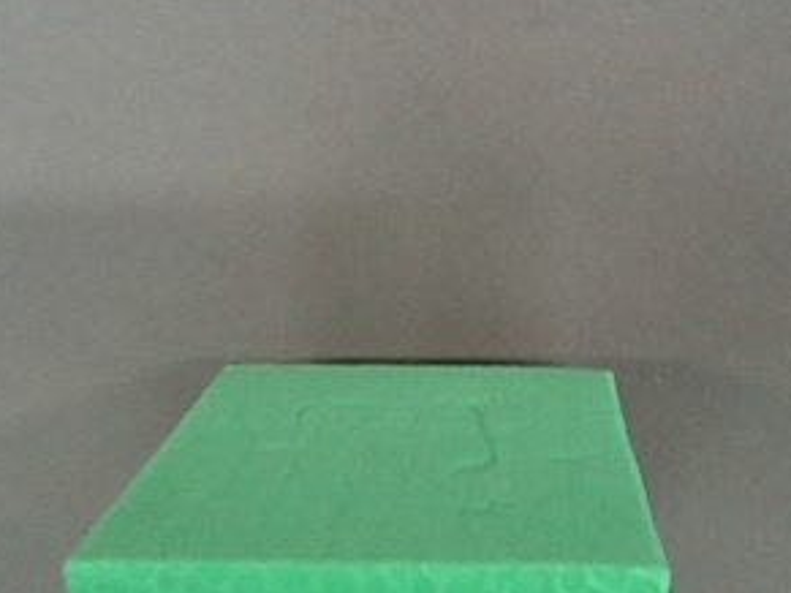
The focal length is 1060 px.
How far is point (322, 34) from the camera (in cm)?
17.0
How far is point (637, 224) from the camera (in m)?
0.176
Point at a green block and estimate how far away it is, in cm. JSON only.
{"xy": [368, 583], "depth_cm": 10.1}
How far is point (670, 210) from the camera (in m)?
0.176
